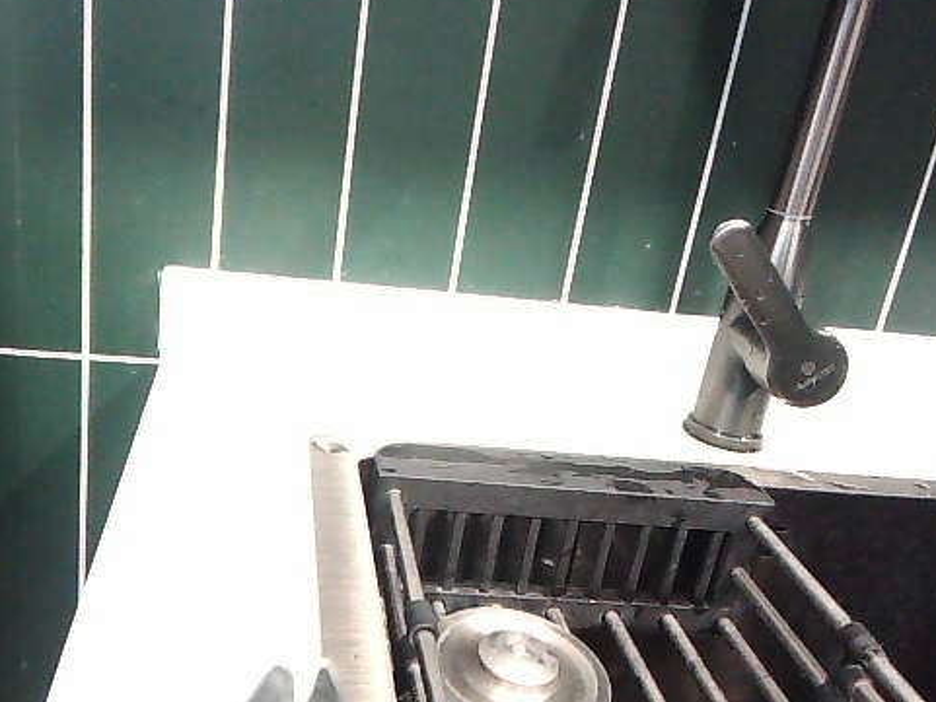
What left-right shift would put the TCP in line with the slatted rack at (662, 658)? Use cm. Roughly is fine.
right 15

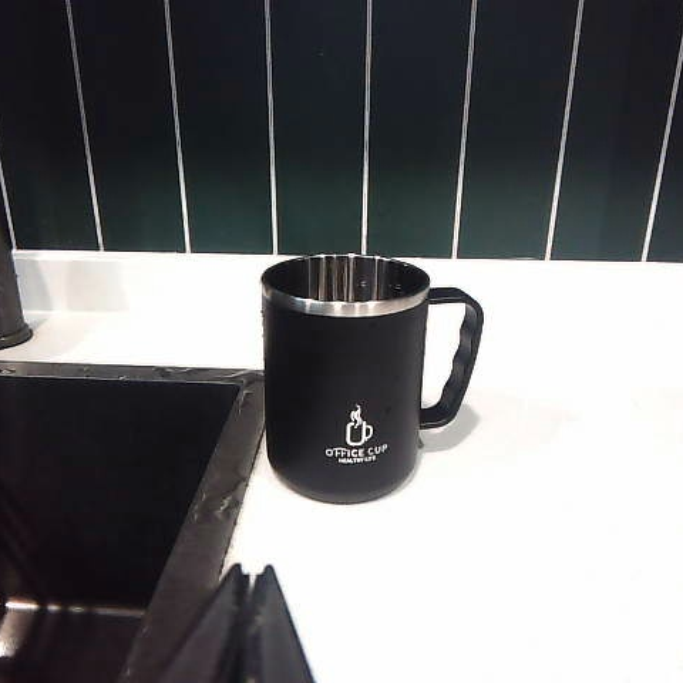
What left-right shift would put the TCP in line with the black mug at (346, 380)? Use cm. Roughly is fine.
right 2

